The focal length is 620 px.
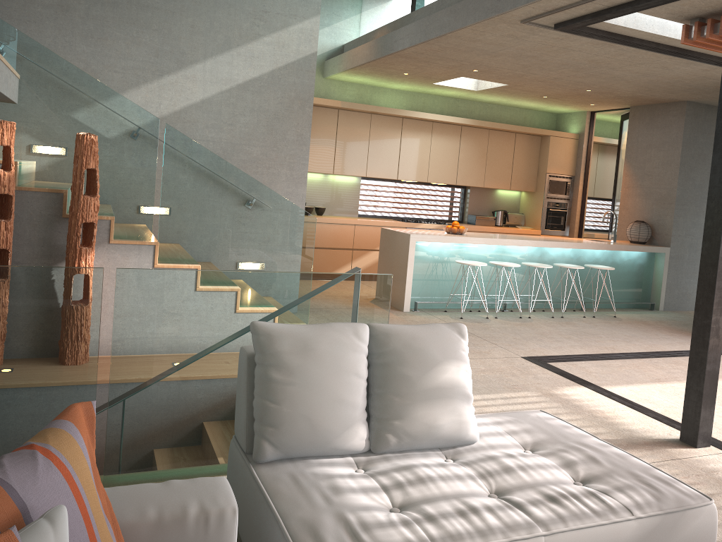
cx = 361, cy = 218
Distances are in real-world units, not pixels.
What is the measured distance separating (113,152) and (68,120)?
37cm

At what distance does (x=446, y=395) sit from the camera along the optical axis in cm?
251

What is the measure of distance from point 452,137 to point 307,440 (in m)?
8.01

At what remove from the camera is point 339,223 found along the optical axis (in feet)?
29.4

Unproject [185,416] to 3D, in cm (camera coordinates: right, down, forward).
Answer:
(-81, 90, 286)

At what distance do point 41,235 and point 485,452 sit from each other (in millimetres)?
3427

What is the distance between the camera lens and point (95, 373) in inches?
106

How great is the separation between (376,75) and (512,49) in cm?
259

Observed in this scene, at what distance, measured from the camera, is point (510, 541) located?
6.23 ft

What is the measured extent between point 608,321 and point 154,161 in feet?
18.7

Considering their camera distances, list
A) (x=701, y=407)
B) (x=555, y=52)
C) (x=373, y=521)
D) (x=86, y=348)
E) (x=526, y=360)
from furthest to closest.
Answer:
1. (x=555, y=52)
2. (x=526, y=360)
3. (x=701, y=407)
4. (x=86, y=348)
5. (x=373, y=521)

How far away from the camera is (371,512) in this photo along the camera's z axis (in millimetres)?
1969

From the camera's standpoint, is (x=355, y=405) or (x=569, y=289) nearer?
(x=355, y=405)

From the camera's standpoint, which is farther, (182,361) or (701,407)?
(701,407)

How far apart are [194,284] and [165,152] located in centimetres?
221

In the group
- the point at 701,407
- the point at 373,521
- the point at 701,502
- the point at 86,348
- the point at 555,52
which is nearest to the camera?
the point at 373,521

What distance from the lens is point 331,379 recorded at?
7.67 ft

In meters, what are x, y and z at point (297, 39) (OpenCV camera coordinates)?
(-0.65, -1.85, 6.43)

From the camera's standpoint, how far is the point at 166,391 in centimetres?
281

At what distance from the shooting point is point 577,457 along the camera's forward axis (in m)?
2.51

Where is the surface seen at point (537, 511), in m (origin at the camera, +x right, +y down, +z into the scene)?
(0.58, 0.96, 2.05)

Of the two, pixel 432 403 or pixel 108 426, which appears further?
pixel 108 426

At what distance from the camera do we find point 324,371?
2333 mm
